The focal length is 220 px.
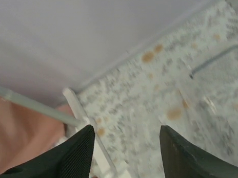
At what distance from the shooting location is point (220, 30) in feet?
1.806

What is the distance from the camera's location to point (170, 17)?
25.22 inches

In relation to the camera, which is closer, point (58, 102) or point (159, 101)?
point (159, 101)

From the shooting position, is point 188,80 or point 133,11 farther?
point 133,11

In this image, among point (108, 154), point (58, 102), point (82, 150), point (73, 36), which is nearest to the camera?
point (82, 150)

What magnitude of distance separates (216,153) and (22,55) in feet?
1.812

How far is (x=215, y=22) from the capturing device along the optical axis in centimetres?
57.1

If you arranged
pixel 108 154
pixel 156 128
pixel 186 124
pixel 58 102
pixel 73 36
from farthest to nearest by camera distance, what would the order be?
pixel 58 102 > pixel 73 36 > pixel 108 154 > pixel 156 128 > pixel 186 124

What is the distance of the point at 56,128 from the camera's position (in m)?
0.708

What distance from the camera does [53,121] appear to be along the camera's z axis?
2.391 ft

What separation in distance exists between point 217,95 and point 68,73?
0.452 metres

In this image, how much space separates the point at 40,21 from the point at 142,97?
0.325m

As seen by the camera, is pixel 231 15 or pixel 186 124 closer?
pixel 186 124

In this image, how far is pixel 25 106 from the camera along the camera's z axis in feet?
1.664

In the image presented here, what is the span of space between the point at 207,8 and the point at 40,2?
1.419ft

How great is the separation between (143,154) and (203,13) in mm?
411

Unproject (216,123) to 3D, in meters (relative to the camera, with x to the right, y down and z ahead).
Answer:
(0.205, 0.073, 0.456)

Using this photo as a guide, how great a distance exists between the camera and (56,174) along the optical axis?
7.3cm

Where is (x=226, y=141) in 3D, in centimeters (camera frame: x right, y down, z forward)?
(21.5, 10.5, 42.9)

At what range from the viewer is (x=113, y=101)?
65.6 centimetres

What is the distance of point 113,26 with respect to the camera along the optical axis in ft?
2.046

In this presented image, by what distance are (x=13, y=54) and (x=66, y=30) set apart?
0.162 meters

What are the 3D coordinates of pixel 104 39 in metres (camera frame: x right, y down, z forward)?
(-0.043, -0.142, 0.651)
